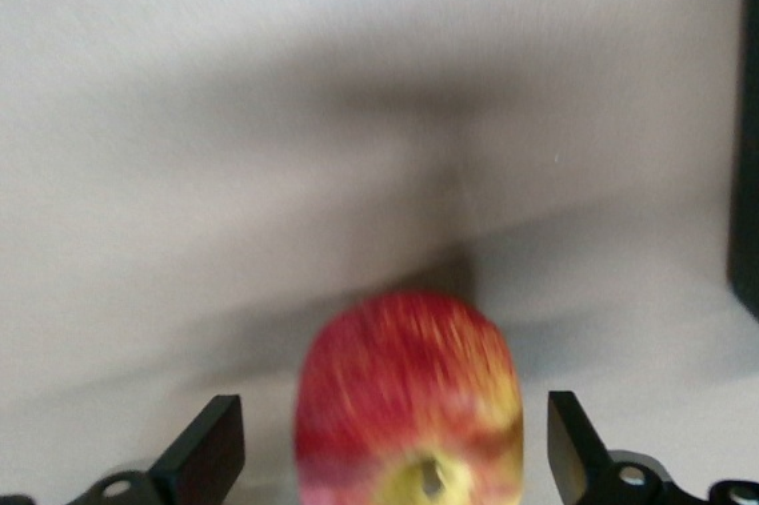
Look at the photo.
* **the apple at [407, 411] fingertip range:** 3.7 cm
